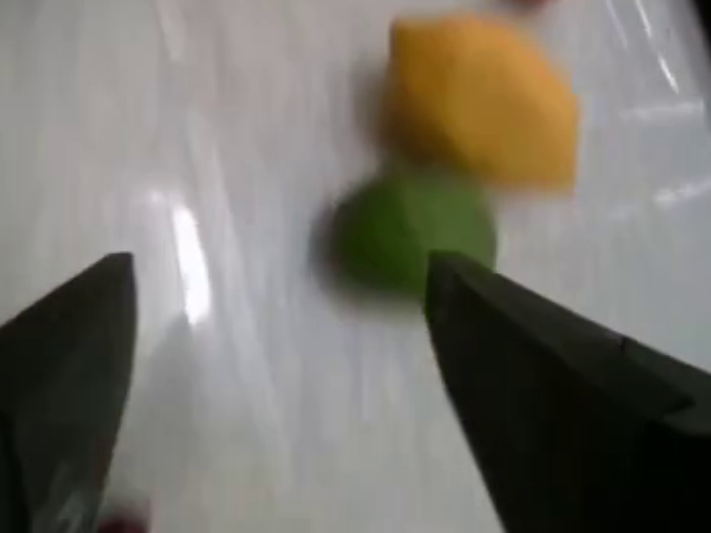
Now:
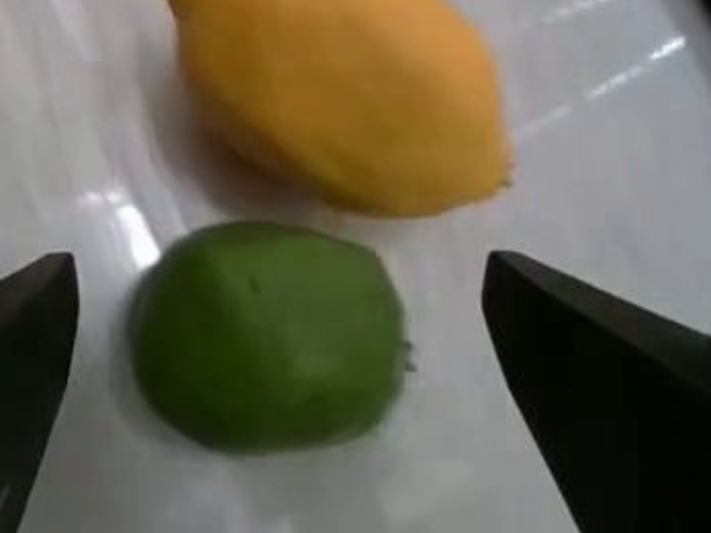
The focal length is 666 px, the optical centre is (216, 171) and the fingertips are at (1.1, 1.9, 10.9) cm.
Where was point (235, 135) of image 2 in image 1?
[418, 125]
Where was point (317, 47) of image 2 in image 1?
[481, 87]
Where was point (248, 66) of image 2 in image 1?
[438, 90]
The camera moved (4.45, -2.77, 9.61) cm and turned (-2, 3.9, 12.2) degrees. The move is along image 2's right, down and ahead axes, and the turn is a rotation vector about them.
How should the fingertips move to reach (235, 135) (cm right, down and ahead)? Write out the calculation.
Same point in image 1: (418, 125)
Lens distortion: small
Without the rotation = (418, 125) rotated by (2, -3.9, -12.2) degrees = (354, 66)
Shift in x = 354 - 235 = 119 px
Pixels from centre = 354 - 216 = 138 px
Depth = (focal length * move right - pixels from centre * move ahead) / shift = (666 * 4.45 - 138 * 9.61) / 119 = (2963.7 - 1326.18) / 119 = 1637.52 / 119 = 13.8 cm
Right of the camera = (x - centre x) * depth / focal length = (235 - 216) * 13.8 / 666 = 0.4 cm
Down from the camera = (y - centre y) * depth / focal length = (135 - 171) * 13.8 / 666 = -0.7 cm
Offset = (right, down, depth) - fingertips = (0.4, -0.7, 13.8) - (1.1, 1.9, 10.9) = (-0.7, -2.6, 2.9) cm
Between the fingers? no
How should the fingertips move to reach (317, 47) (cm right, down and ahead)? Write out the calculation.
Same point in image 1: (481, 87)
Lens distortion: small
Without the rotation = (481, 87) rotated by (2, -3.9, -12.2) degrees = (406, 17)
Shift in x = 406 - 317 = 89 px
Pixels from centre = 406 - 216 = 190 px
Depth = (focal length * move right - pixels from centre * move ahead) / shift = (666 * 4.45 - 190 * 9.61) / 89 = (2963.7 - 1825.9) / 89 = 1137.8 / 89 = 12.8 cm
Right of the camera = (x - centre x) * depth / focal length = (317 - 216) * 12.8 / 666 = 1.9 cm
Down from the camera = (y - centre y) * depth / focal length = (47 - 171) * 12.8 / 666 = -2.4 cm
Offset = (right, down, depth) - fingertips = (1.9, -2.4, 12.8) - (1.1, 1.9, 10.9) = (0.8, -4.3, 1.9) cm
Between the fingers? no
